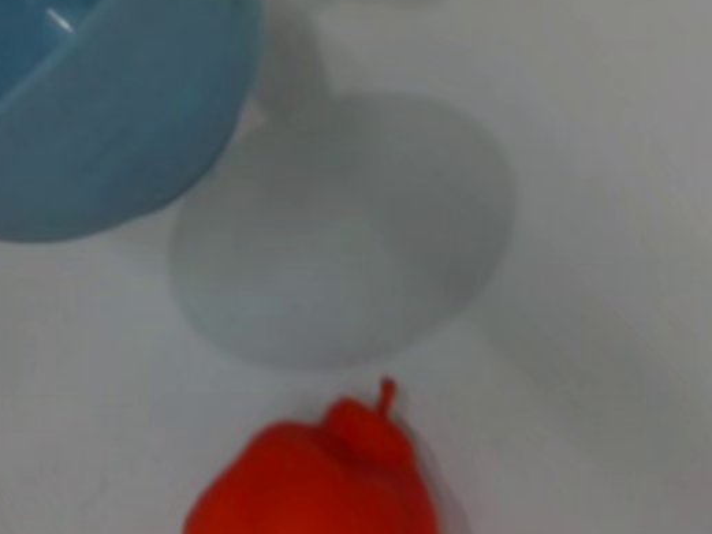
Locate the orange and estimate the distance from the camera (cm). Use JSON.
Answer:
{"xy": [315, 521], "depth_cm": 24.1}

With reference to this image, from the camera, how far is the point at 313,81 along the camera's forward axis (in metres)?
0.414

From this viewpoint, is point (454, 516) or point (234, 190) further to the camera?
point (234, 190)

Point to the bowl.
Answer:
[67, 97]

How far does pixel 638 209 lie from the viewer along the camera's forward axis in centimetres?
33.1

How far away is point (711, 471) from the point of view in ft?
0.895

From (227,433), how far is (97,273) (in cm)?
11.1

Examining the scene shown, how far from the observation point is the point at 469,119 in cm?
37.6

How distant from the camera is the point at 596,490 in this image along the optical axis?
27.8 cm

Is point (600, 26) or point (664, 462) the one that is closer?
point (664, 462)

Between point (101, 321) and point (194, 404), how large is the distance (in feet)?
0.220

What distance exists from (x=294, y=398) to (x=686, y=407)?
0.142 m

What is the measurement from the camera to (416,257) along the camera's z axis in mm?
344

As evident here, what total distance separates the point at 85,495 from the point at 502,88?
0.250 m

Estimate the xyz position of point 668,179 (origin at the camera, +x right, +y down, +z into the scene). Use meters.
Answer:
(0.125, -0.035, 0.335)

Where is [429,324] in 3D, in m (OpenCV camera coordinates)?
(0.029, 0.023, 0.326)

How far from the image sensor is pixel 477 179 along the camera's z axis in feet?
1.172

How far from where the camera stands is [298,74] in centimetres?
42.0
